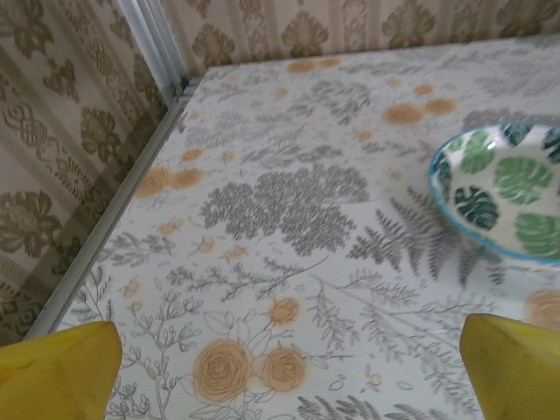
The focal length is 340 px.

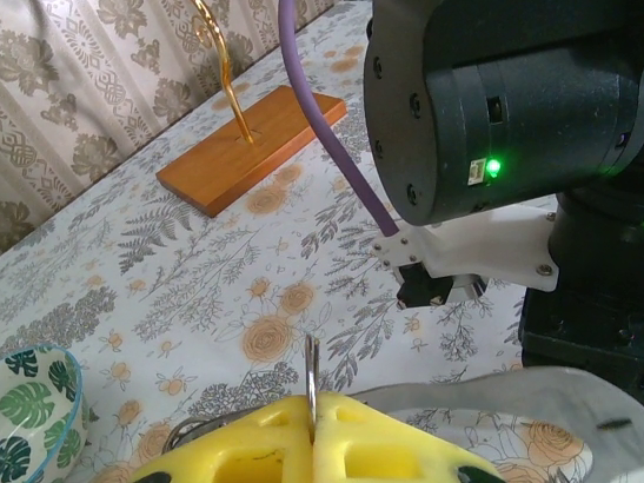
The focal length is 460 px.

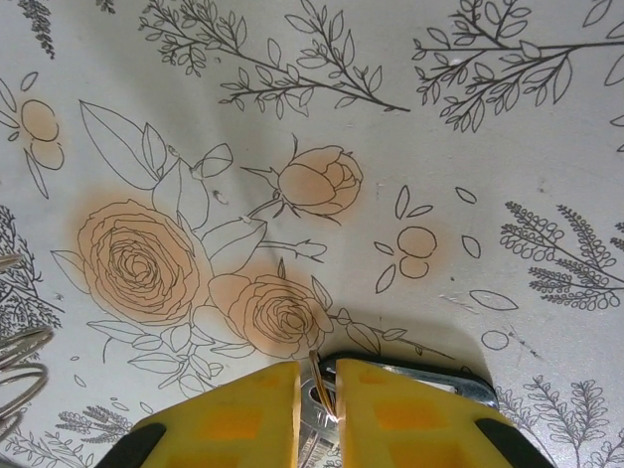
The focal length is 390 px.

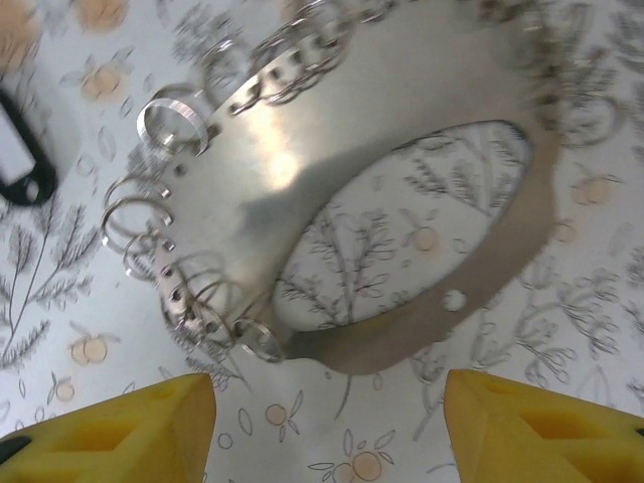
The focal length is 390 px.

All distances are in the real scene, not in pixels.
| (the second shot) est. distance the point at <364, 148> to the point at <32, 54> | 15.9in |
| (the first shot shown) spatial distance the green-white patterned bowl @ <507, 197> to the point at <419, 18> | 12.2in |
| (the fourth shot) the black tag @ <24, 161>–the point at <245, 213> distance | 3.2in |
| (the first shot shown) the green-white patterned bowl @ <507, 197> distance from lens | 10.2in |
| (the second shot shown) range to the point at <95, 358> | 15.0in |
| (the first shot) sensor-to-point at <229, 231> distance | 11.9in |
